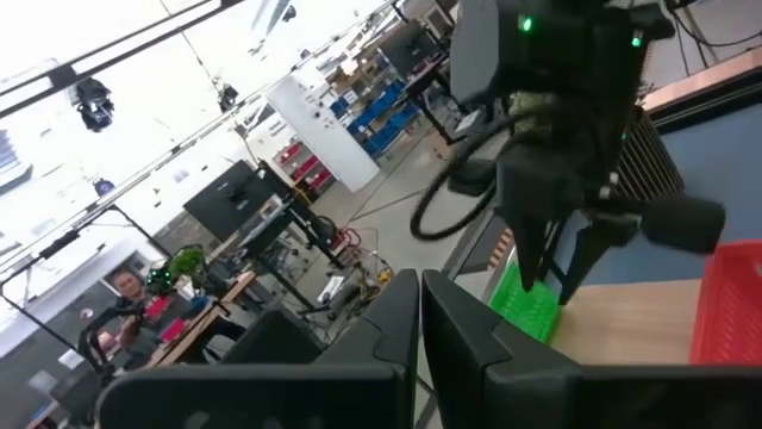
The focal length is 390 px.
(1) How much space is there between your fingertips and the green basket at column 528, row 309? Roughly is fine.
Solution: 32 cm away.
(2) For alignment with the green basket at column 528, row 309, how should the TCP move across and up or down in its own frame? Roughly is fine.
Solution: The gripper should go 13 cm right and 16 cm down.
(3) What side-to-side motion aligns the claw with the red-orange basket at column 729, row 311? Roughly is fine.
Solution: I'd say 21 cm right.
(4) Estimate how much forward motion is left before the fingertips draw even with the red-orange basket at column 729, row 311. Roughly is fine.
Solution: Around 12 cm to go.
